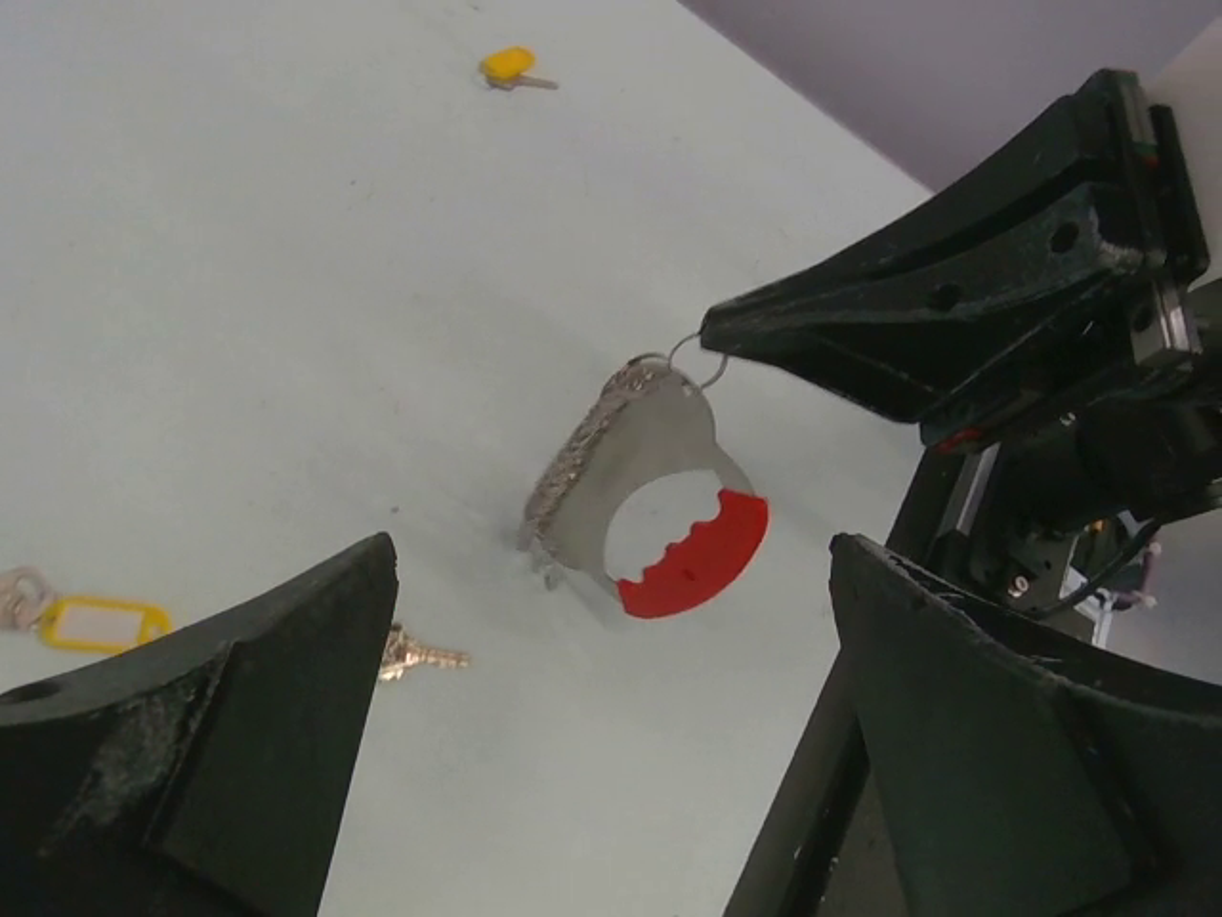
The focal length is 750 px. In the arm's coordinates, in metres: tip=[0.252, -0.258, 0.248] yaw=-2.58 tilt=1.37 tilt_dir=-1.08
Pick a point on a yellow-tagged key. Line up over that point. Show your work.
Yellow-tagged key: pixel (83, 621)
Where the gripper would land: (456, 722)
Error right in the image ~ -0.161 m
Error up in the image ~ 0.033 m
Image right, in the arm's axes = (cos(yaw), sin(yaw)) = (cos(-2.58), sin(-2.58)) = (-0.846, -0.533)
Image up, in the arm's axes = (-sin(yaw), cos(yaw)) = (0.533, -0.846)
Move = error right * image right + error up * image up = -0.161 * (-0.846, -0.533) + 0.033 * (0.533, -0.846) = (0.154, 0.058) m
New position = tip + move = (0.252, -0.258) + (0.154, 0.058) = (0.406, -0.200) m
Distance to move = sqrt(0.154**2 + 0.058**2) = 0.165 m
Lined up before moving (within 0.02 m)? 0.165 >= 0.02, so no
